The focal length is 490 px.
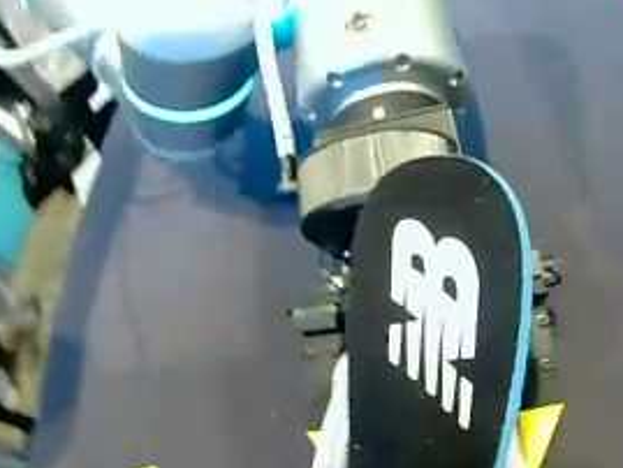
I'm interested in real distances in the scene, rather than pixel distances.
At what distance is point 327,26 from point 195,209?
0.243 metres

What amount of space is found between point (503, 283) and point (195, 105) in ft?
0.819

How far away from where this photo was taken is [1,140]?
2199 mm

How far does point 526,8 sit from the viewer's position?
1.320 feet

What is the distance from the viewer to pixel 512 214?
0.120 meters

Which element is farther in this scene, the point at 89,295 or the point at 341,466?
the point at 89,295

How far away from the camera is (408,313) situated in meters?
0.144

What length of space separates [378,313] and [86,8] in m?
0.337

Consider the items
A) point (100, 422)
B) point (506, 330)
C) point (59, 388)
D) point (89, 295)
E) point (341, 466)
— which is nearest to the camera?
point (506, 330)

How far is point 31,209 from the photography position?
2.335m

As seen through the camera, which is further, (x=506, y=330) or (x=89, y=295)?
(x=89, y=295)

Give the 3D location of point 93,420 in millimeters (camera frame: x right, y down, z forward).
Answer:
(-188, 152, 363)

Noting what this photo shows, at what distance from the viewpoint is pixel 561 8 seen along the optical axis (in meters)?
0.385

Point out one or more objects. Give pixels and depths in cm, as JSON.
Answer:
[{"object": "insole", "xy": [436, 360], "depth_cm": 13.6}]

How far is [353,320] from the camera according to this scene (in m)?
0.159

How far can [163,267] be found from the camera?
16.38 inches

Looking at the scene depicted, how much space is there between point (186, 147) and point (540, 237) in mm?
258

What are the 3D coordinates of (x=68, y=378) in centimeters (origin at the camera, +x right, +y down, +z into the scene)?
(-23.1, 12.8, 40.4)
